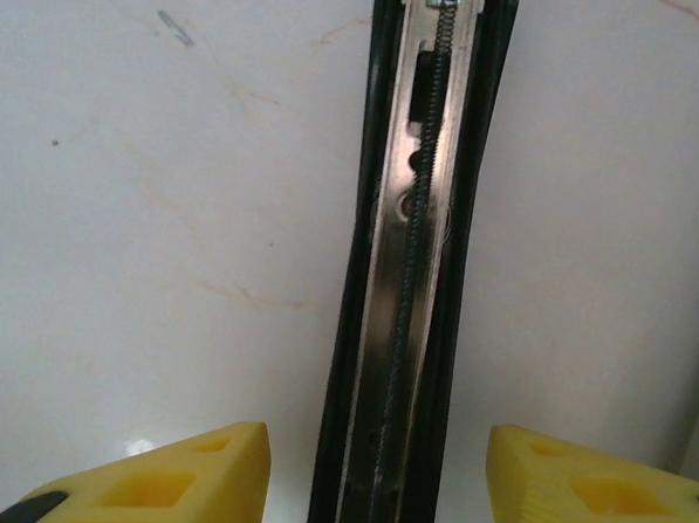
how far away is the metal channel at [365, 486] from the camera in this shot
Give it in centimetres. Round it. Just the number.

8

